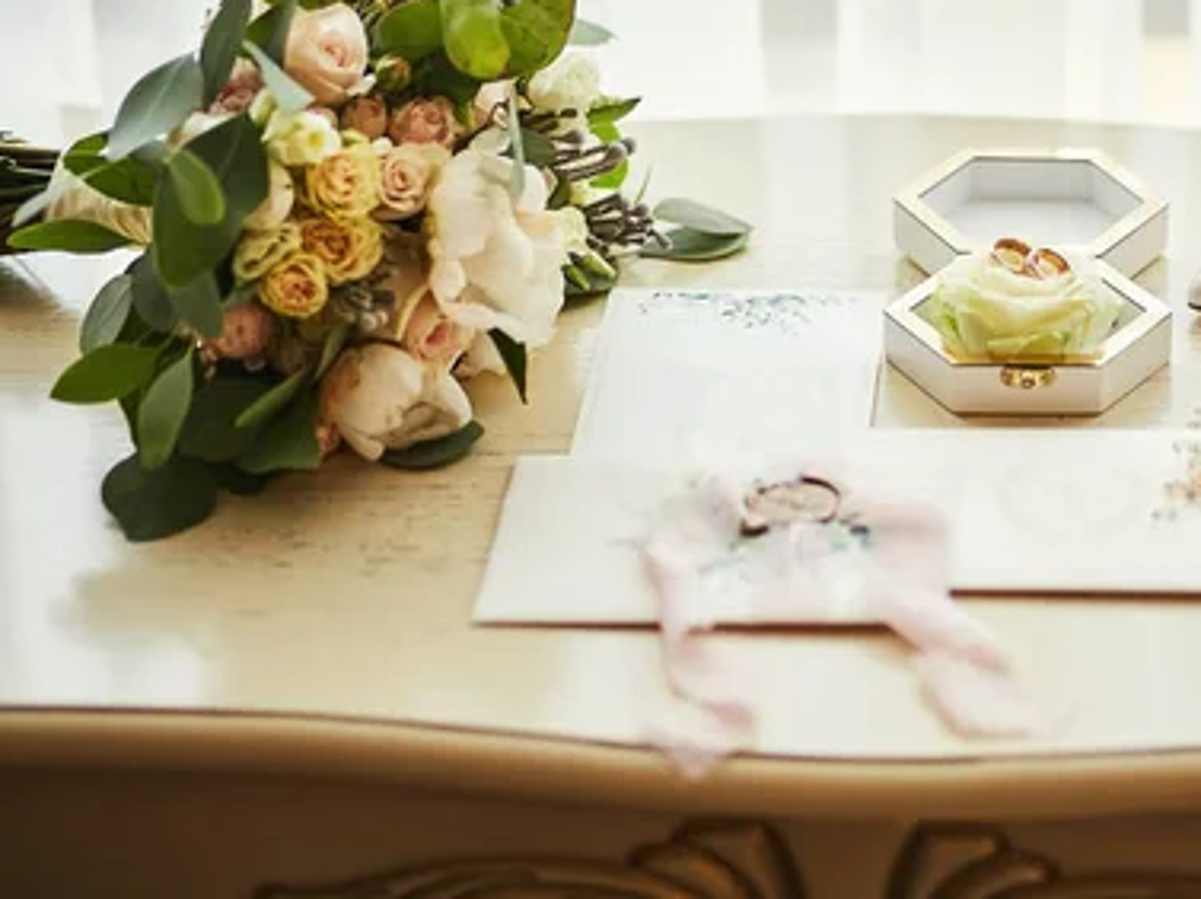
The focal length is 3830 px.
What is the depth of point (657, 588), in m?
1.359
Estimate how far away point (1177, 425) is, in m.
1.475
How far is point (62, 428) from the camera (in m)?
1.485
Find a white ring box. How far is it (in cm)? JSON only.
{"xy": [1036, 371], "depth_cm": 147.7}
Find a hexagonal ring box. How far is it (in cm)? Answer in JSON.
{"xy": [1049, 221], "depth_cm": 164.4}
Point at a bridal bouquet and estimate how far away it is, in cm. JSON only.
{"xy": [339, 218], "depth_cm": 138.2}
